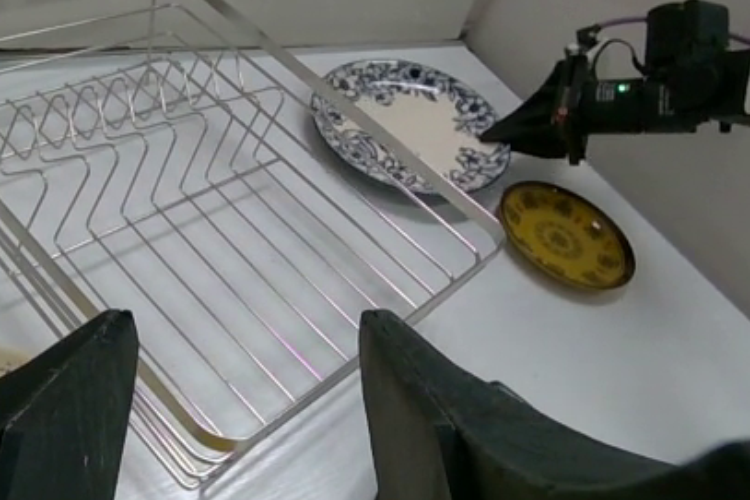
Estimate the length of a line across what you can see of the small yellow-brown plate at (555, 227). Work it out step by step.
True span: about 15.0 cm
Opposite edges: (503, 195), (628, 278)
Span in the image = sqrt((628 - 503)^2 + (278 - 195)^2) = 150 px
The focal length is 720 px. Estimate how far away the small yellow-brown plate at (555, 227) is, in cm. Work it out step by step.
Distance from the camera = focal length * true span / span in the image = 720 * 15.0 / 150 = 72.0 cm
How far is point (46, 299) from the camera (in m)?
0.496
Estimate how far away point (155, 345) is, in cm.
51.6
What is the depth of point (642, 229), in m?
0.817
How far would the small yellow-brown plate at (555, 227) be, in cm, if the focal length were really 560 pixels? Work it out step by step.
Distance from the camera = focal length * true span / span in the image = 560 * 15.0 / 150 = 56.0 cm
